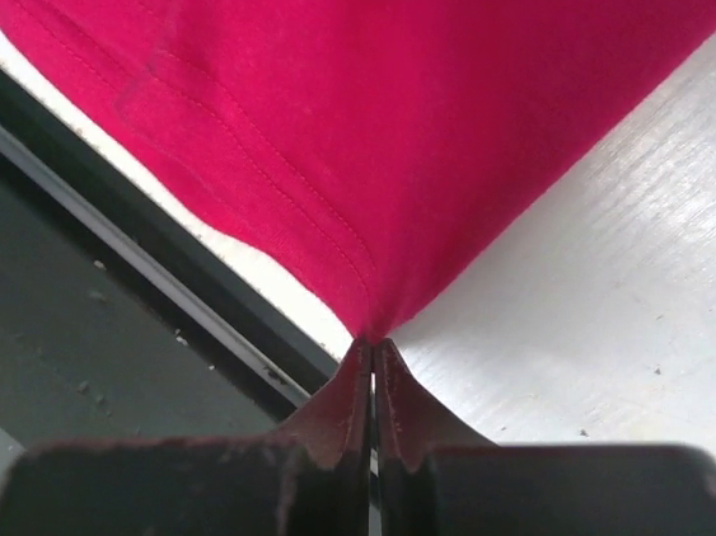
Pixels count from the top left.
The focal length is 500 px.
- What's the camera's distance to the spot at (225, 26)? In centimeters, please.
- 12.6 cm.
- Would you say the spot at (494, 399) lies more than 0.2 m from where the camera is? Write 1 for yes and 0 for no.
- 0
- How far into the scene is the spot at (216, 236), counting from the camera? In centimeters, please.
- 16.1 cm.
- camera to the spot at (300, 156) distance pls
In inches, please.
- 5.3 in.
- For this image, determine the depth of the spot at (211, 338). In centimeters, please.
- 17.8 cm.
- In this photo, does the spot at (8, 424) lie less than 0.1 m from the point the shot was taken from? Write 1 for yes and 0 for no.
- 0
